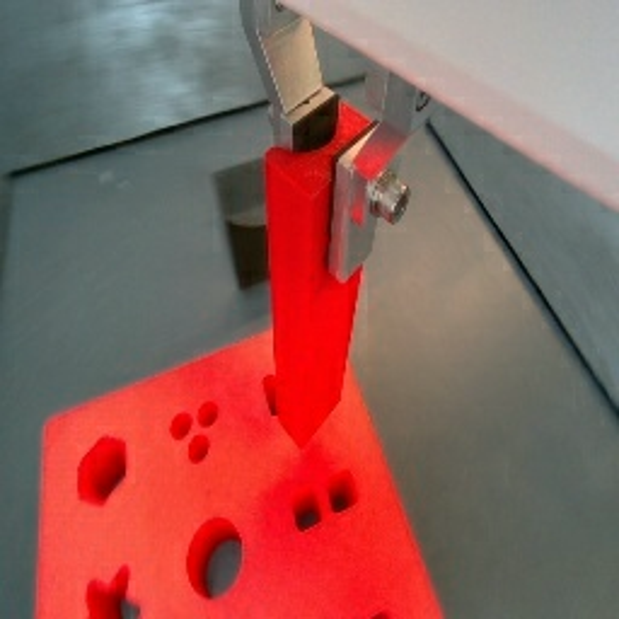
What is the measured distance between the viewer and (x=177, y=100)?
506 millimetres

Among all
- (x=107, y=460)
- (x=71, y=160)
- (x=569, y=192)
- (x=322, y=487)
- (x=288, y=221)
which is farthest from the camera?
(x=71, y=160)

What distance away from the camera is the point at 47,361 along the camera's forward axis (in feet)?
1.178

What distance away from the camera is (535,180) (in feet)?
1.288

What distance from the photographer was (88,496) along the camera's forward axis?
264 mm

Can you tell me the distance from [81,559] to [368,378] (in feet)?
0.785

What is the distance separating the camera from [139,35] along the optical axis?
1.550 feet

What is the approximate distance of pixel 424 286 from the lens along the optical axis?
0.389 m

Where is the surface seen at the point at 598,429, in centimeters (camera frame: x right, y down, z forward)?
(25.2, 7.5, 31.9)

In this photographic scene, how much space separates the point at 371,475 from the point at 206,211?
0.299 metres

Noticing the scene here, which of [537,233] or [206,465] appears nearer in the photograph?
[206,465]

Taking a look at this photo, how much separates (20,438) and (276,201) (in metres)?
0.326

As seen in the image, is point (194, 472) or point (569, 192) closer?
point (194, 472)

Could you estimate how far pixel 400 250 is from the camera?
0.411 m

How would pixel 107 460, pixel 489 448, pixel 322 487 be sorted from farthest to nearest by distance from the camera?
pixel 489 448, pixel 107 460, pixel 322 487

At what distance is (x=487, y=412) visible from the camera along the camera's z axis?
328 millimetres

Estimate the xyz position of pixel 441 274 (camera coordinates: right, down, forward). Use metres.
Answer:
(0.145, -0.030, 0.395)

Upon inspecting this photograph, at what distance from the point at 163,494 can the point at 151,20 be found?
0.437m

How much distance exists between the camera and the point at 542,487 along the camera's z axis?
0.300 metres

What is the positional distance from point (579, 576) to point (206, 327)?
0.338m

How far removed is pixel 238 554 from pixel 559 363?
309 mm

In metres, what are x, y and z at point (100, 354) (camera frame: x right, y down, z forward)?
(-0.194, 0.030, 0.362)
